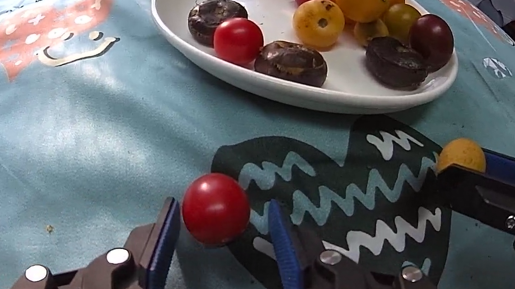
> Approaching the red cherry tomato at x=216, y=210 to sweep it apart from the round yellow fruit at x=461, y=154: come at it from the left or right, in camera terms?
Right
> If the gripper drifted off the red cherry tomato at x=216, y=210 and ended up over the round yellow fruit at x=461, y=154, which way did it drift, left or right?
Right
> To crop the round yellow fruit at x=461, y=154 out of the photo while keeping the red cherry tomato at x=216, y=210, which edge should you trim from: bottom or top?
Top
